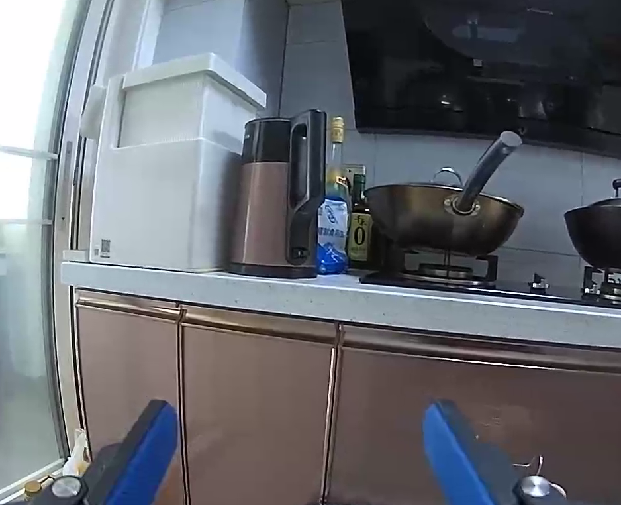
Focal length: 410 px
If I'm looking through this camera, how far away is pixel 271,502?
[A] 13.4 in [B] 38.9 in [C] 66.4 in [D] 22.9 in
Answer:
[D] 22.9 in
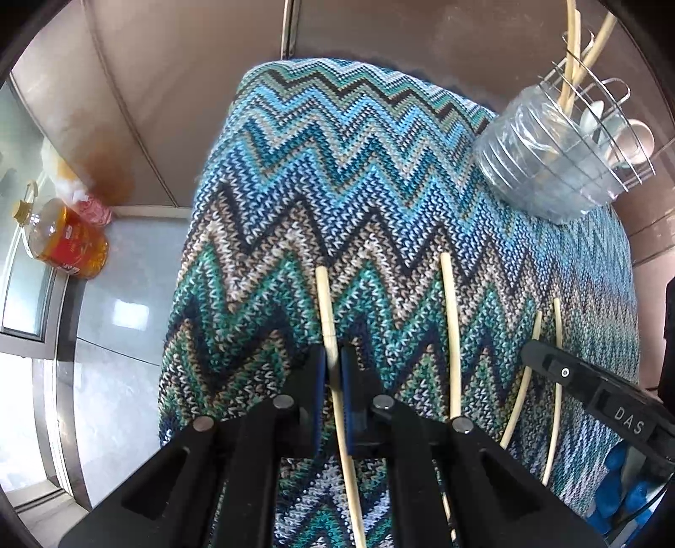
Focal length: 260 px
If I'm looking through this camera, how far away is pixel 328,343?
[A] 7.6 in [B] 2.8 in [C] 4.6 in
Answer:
[C] 4.6 in
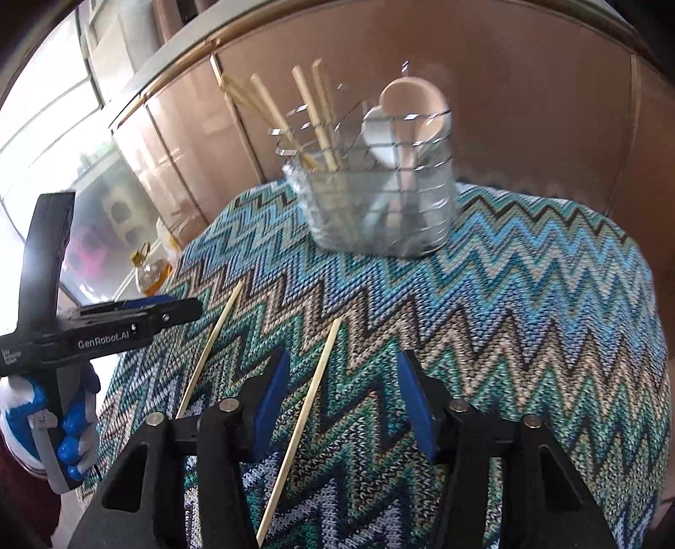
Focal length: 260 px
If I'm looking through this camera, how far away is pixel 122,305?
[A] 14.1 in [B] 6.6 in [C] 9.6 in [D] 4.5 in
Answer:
[B] 6.6 in
